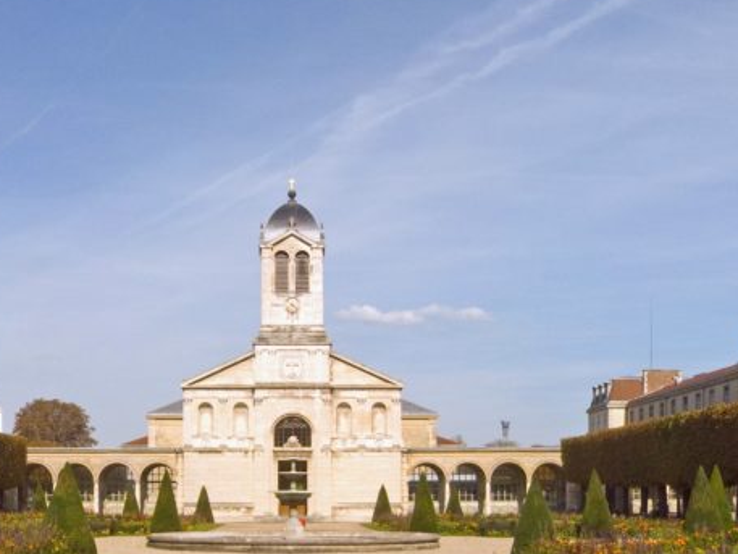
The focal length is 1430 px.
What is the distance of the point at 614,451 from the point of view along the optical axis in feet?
234

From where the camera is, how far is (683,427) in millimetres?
60135

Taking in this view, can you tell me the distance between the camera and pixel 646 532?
30637 millimetres

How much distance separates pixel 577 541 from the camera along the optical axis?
26832mm

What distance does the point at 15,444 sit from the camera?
74.1 meters

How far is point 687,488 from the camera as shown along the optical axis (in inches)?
2382

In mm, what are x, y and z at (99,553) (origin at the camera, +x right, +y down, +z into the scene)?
(-6833, 6998, 35873)

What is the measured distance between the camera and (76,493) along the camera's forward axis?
1316 inches

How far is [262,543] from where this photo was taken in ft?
123

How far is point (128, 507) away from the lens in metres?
62.5
